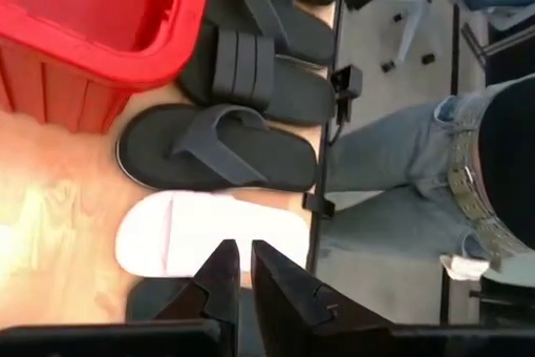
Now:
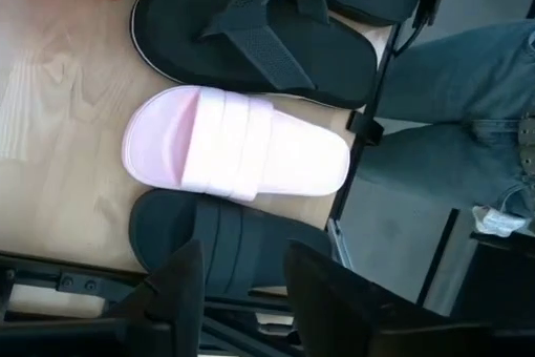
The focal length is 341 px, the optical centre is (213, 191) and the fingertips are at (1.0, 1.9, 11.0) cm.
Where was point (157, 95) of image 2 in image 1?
[141, 201]
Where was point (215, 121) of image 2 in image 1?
[189, 215]
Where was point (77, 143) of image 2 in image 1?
[77, 248]
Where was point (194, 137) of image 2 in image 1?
[173, 230]
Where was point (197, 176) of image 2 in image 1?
[179, 263]
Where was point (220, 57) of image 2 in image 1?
[187, 167]
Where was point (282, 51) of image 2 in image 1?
[233, 157]
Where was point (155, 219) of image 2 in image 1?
[148, 304]
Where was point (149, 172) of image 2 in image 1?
[139, 265]
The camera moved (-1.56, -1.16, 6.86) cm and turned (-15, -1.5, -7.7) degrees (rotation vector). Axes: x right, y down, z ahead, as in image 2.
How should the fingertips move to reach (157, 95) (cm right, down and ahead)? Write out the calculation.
In image 1: (141, 201)
Lens distortion: small
Without the rotation = (141, 201) rotated by (15, 1.5, 7.7) degrees = (154, 101)
Parallax in y = 101 - 95 = 6 px, too small to triangulate
Depth by eye ≈ 30.5 cm
Right of the camera = (x - centre x) · depth / focal length = (157 - 213) · 30.5 / 341 = -5.0 cm
Down from the camera = (y - centre y) · depth / focal length = (95 - 191) · 30.5 / 341 = -8.6 cm
From the fingertips = (right, down, depth) - fingertips = (-5.0, -8.6, 30.5) - (1.0, 1.9, 11.0) = (-6.0, -10.5, 19.5) cm
Would closing now pinch that exact spot? no
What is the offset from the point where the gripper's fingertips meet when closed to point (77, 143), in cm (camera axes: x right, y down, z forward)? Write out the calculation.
In image 1: (77, 248)
Lens distortion: small, but the shift is too small to rely on once the turn is undone
Depth by eye ≈ 30.2 cm
Right of the camera ≈ -12.2 cm
Down from the camera ≈ -4.3 cm
From the fingertips = (right, down, depth) - fingertips = (-12.2, -4.3, 30.2) - (1.0, 1.9, 11.0) = (-13.2, -6.2, 19.2) cm
Would closing now pinch that exact spot? no
